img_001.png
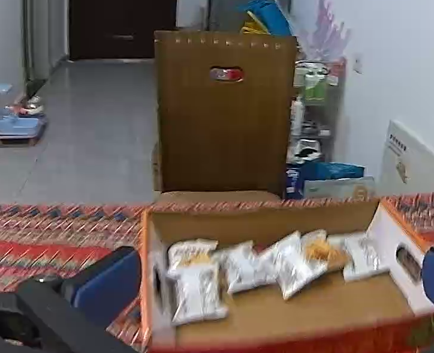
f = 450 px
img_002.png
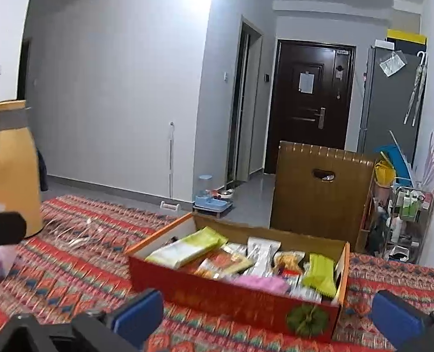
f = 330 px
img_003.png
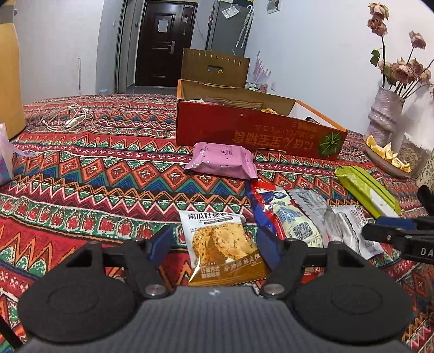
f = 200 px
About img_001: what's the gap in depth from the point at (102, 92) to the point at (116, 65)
0.81 metres
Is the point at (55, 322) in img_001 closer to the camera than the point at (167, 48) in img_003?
yes
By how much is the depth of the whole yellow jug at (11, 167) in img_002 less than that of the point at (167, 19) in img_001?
3.87 metres
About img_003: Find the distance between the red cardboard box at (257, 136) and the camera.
0.31 metres
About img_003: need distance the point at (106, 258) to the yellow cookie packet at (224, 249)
0.08 metres
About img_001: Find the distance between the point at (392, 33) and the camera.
1.56 metres
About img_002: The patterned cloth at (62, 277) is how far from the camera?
0.52 metres
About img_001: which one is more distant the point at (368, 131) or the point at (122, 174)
the point at (122, 174)
